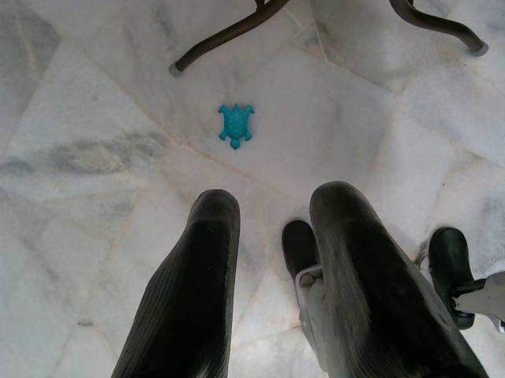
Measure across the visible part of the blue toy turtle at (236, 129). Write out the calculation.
Actual span ≈ 9.1 cm
Edge pixels: (236, 104), (236, 149)
Apparent span = 149 - 104 = 45 px
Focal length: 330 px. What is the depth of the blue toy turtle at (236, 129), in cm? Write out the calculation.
Distance from the camera = focal length * actual span / apparent span = 330 * 9.1 / 45 = 66.7 cm
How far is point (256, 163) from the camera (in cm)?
66.1
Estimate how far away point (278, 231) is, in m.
0.656
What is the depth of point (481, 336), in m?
0.642
